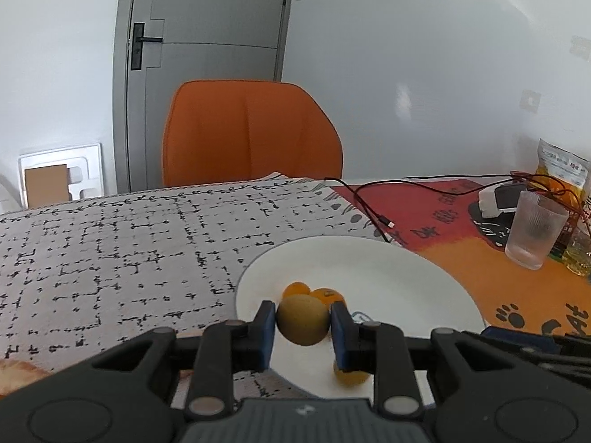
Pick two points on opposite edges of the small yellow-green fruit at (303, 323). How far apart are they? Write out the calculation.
True span ≈ 2.2 cm
Edge pixels: (303, 294), (303, 345)
Span in the image = 345 - 294 = 51 px
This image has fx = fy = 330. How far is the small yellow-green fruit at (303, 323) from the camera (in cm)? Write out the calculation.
Depth = focal length * true span / span in the image = 330 * 2.2 / 51 = 14.2 cm
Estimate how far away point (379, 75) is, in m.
1.06
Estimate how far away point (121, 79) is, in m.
1.27
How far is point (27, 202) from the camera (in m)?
1.20
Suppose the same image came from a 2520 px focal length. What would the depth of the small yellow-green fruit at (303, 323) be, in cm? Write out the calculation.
Depth = focal length * true span / span in the image = 2520 * 2.2 / 51 = 108.7 cm
